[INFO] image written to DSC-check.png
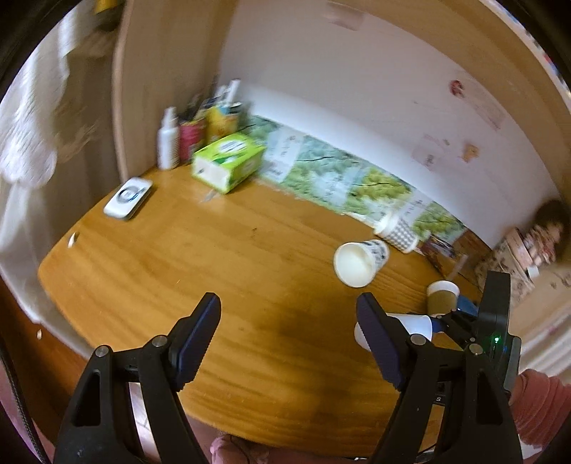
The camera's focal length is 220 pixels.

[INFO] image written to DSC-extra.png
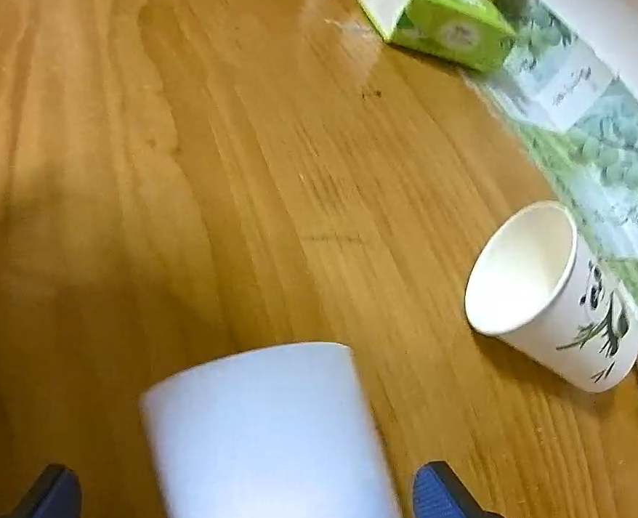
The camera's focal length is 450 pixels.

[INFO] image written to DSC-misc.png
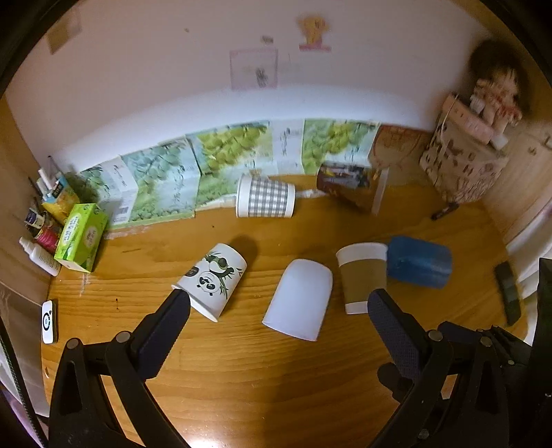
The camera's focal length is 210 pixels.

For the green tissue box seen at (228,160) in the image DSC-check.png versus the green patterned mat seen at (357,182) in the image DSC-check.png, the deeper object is the green patterned mat.
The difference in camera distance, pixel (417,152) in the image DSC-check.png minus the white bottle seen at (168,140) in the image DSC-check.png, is 61mm.
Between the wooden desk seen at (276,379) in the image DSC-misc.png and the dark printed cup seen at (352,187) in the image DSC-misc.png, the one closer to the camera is the wooden desk.
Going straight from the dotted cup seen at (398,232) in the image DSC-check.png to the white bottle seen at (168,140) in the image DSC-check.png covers 508mm.
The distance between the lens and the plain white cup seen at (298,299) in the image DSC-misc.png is 231mm.
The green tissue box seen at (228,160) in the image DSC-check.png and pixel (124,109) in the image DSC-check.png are 224mm apart.
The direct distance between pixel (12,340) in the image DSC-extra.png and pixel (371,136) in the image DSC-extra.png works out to 230mm.
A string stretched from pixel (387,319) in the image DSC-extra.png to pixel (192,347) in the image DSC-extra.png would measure 88mm.
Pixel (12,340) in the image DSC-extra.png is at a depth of 135mm.
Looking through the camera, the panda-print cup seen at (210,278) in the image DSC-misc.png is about 233mm away.
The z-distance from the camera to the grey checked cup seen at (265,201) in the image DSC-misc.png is 309mm.
